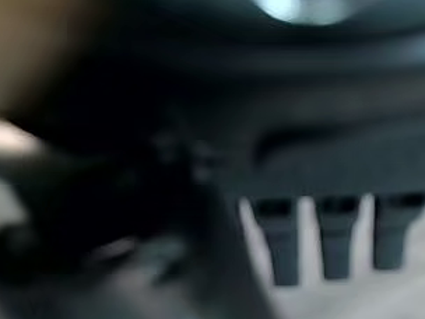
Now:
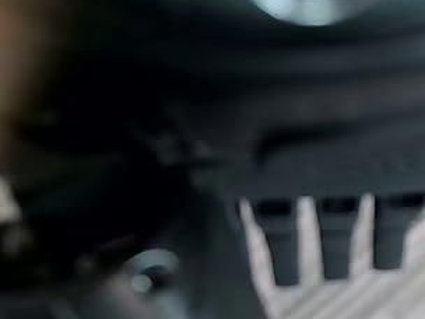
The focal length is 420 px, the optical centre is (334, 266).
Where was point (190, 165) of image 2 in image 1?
on the gripper
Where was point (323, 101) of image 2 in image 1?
on the gripper
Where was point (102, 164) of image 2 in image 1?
on the gripper
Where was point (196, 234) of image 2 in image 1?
on the gripper
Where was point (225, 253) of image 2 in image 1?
on the gripper
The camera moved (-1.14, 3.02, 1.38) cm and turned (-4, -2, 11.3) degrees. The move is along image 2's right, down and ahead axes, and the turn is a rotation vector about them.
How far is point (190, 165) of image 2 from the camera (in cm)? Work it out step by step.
In image 1: it moves with the camera, so can't triangulate
Estimated depth ≈ 5.7 cm
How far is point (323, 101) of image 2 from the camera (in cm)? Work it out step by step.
In image 1: it moves with the camera, so can't triangulate
Estimated depth ≈ 4.7 cm
